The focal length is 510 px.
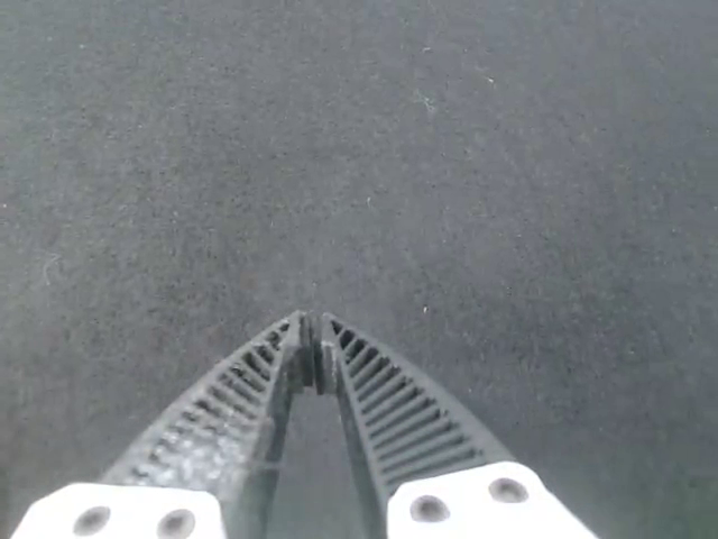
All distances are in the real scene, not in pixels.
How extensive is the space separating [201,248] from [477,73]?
0.133 metres

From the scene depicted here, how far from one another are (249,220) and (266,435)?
0.119m

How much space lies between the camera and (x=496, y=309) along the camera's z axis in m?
0.178

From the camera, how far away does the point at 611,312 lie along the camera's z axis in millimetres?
175

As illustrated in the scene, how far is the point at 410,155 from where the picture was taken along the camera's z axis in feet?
0.664

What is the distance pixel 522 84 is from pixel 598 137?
37 millimetres

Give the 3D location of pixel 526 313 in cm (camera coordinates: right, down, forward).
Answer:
(6.0, 1.8, 17.7)

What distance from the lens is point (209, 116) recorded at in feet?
0.710

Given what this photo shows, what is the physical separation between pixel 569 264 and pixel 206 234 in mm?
135

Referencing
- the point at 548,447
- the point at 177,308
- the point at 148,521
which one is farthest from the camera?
the point at 177,308

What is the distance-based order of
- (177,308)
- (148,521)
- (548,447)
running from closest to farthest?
(148,521) < (548,447) < (177,308)

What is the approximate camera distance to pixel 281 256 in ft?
0.631

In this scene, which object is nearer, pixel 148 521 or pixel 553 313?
pixel 148 521

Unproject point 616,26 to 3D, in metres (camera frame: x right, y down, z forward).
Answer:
(0.111, -0.099, 0.215)

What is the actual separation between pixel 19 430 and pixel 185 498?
14.1 centimetres

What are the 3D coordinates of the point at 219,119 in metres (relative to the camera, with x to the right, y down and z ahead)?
(-0.056, -0.060, 0.216)

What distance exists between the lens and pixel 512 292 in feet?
0.590

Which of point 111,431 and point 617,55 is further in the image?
point 617,55

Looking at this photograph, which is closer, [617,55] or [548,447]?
[548,447]

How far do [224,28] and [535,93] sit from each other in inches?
5.49

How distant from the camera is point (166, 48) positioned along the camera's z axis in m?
0.231

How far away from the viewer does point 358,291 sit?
0.185 metres

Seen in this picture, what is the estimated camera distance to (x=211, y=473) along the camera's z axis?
8.1 centimetres
